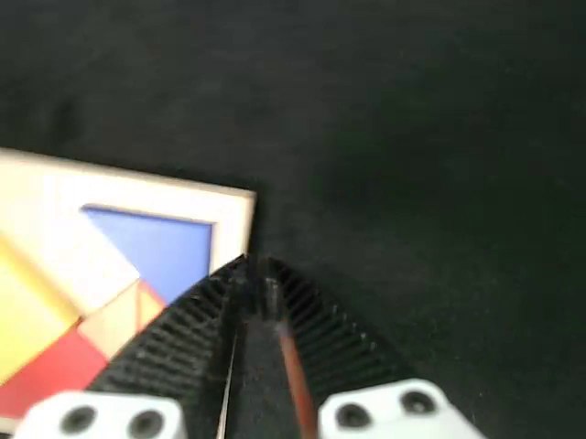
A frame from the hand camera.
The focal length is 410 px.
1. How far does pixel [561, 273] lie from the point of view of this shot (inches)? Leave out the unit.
6
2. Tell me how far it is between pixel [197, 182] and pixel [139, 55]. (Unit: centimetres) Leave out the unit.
5
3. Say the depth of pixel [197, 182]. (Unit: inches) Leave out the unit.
6
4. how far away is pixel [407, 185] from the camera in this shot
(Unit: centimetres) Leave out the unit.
15
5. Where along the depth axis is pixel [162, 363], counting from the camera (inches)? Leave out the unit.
3
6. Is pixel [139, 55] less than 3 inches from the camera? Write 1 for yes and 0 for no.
0
